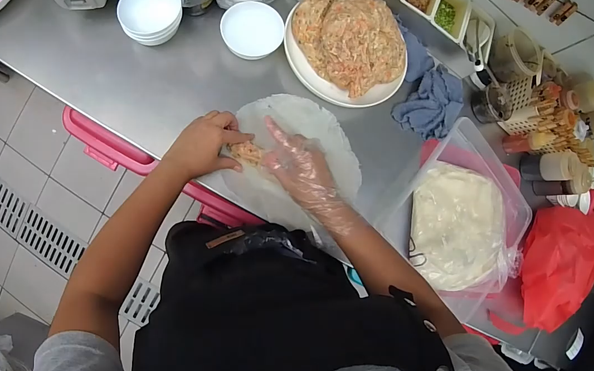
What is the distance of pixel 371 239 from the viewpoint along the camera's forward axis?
1.457ft

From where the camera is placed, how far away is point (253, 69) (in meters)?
0.58

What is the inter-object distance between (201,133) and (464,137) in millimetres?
513

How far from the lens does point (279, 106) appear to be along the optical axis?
22.49 inches

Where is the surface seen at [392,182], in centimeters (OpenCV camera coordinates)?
(18.1, -0.4, 63.3)

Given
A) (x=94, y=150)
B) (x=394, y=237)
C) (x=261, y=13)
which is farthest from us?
(x=94, y=150)

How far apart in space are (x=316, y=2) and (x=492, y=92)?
40.5cm

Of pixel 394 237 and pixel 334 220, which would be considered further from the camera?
pixel 394 237

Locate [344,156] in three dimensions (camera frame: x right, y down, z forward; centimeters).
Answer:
(8.2, -4.9, 59.3)

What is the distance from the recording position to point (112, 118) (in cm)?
51.8

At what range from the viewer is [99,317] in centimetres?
29.9

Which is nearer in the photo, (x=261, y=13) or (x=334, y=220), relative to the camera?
(x=334, y=220)

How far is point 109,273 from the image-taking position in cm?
31.7

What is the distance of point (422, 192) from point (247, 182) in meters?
0.32

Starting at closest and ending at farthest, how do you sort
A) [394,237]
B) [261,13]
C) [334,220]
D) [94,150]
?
1. [334,220]
2. [261,13]
3. [394,237]
4. [94,150]

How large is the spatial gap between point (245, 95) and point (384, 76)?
0.25 m

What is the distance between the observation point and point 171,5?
0.47 metres

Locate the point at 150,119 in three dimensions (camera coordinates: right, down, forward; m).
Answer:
(-0.248, -0.112, 0.539)

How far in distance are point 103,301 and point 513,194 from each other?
78.9 cm

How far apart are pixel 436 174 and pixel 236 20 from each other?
1.477 ft

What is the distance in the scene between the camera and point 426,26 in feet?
2.08

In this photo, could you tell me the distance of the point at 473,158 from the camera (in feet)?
2.13
